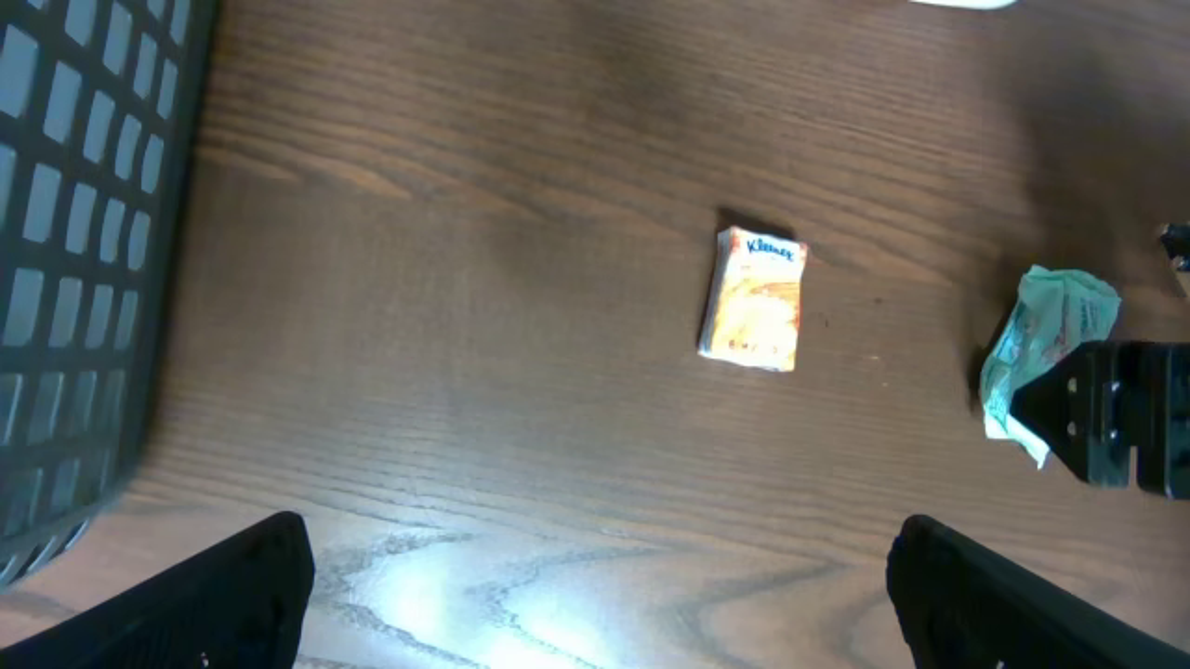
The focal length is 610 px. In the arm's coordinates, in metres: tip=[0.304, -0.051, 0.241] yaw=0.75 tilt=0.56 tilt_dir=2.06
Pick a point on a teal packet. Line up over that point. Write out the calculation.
Teal packet: at (1068, 305)
Going straight down, the gripper lands at: (526, 431)
Error right in the image ≈ 0.327 m
Error up in the image ≈ 0.077 m
Image right, in the arm's axes = (cos(yaw), sin(yaw)) = (cos(0.75), sin(0.75)) = (0.732, 0.682)
Image up, in the arm's axes = (-sin(yaw), cos(yaw)) = (-0.682, 0.732)
Move = error right × image right + error up × image up = 0.327 × (0.732, 0.682) + 0.077 × (-0.682, 0.732) = (0.187, 0.279) m
Goal = tip + move = (0.304, -0.051) + (0.187, 0.279) = (0.491, 0.228) m
Length of the move = √(0.187² + 0.279²) = 0.336 m
Lined up already (within 0.02 m)? 0.336 ≥ 0.02, so no
